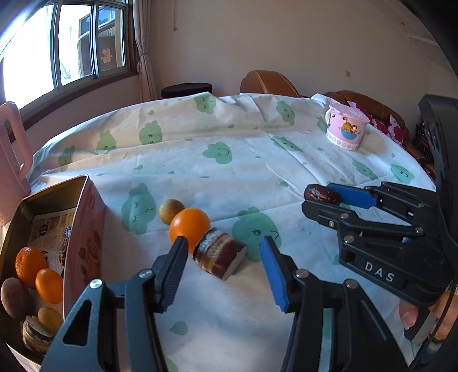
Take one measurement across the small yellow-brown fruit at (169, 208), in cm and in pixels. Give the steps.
Real size ~ 2.5 cm
Opposite edges: (160, 219), (178, 200)
Size in the image = sqrt((178 - 160)**2 + (219 - 200)**2) = 26 px
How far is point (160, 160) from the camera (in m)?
0.25
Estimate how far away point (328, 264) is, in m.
0.13
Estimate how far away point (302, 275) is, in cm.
7.1
